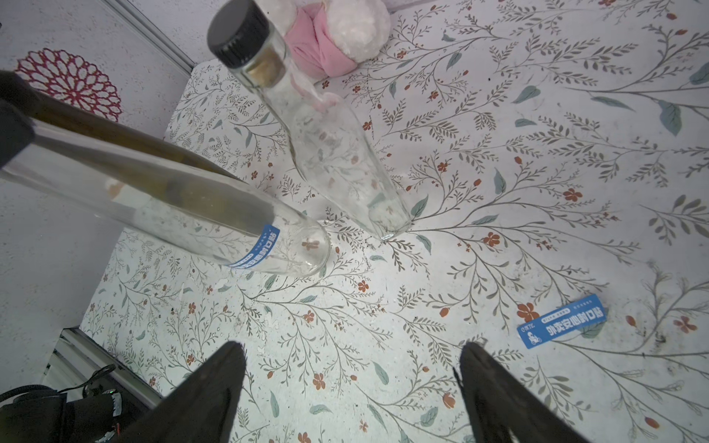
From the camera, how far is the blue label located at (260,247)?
235 mm.
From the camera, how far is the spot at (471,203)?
308 mm.
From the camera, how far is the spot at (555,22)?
335 mm.
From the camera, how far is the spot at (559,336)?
239 mm.
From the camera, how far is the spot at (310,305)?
354 mm.
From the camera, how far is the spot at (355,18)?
365 mm.
